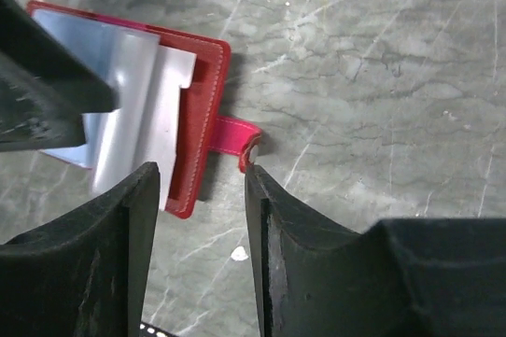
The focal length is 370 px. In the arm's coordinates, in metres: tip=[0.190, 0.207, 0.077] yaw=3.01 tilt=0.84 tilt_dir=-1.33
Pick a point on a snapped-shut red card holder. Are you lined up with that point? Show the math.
Snapped-shut red card holder: pixel (203, 131)
Going straight down, the gripper lands at: (252, 144)
Error right in the picture: about -0.023 m
Error up in the picture: about 0.008 m
Picture right, in the arm's axes = (cos(yaw), sin(yaw)) = (cos(3.01), sin(3.01)) = (-0.991, 0.131)
Picture up, in the arm's axes = (-sin(yaw), cos(yaw)) = (-0.131, -0.991)
Move = error right * picture right + error up * picture up = -0.023 * (-0.991, 0.131) + 0.008 * (-0.131, -0.991) = (0.022, -0.011) m
Target = tip + move = (0.190, 0.207) + (0.022, -0.011) = (0.212, 0.196) m
Length of the move = sqrt(0.022^2 + (-0.011)^2) = 0.025 m
Lined up (within 0.02 m)? 0.025 >= 0.02, so no
